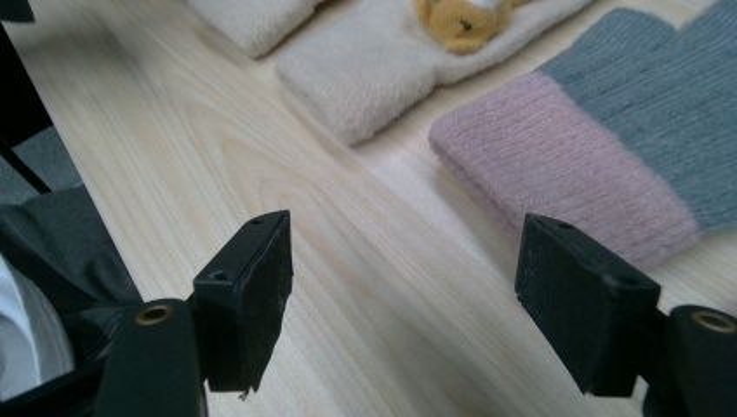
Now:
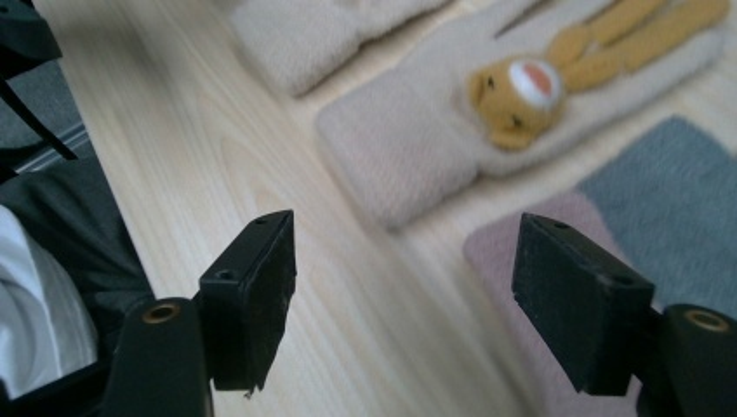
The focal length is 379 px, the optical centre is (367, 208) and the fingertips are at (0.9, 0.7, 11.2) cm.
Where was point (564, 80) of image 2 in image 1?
out of view
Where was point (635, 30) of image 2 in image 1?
out of view
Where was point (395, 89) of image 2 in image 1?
[349, 27]
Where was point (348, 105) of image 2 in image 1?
[306, 45]
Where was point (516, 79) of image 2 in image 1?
out of view
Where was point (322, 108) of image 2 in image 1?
[281, 55]
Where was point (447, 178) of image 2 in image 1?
[406, 83]
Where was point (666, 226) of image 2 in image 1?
[626, 89]
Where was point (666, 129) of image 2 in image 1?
[611, 18]
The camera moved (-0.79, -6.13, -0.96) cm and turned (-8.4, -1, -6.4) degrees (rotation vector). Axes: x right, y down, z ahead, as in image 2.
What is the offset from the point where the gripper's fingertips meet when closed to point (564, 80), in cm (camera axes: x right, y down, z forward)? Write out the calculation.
Match in image 1: out of view, so can't triangulate
Depth by eye ≈ 17.1 cm
Right of the camera = (x - centre x) · depth / focal length = (564 - 367) · 17.1 / 379 = 8.9 cm
Down from the camera = (y - centre y) · depth / focal length = (80 - 208) · 17.1 / 379 = -5.8 cm
Offset = (right, down, depth) - fingertips = (8.9, -5.8, 17.1) - (0.9, 0.7, 11.2) = (8.0, -6.5, 5.9) cm
Would the fingertips close on that exact spot? no
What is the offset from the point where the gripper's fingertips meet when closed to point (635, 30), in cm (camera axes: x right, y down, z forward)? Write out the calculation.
Match in image 1: out of view, so can't triangulate
Depth by eye ≈ 18.0 cm
Right of the camera ≈ 12.8 cm
Down from the camera ≈ -8.6 cm
Offset = (right, down, depth) - fingertips = (12.8, -8.6, 18.0) - (0.9, 0.7, 11.2) = (11.9, -9.3, 6.8) cm
Would the fingertips close on that exact spot? no
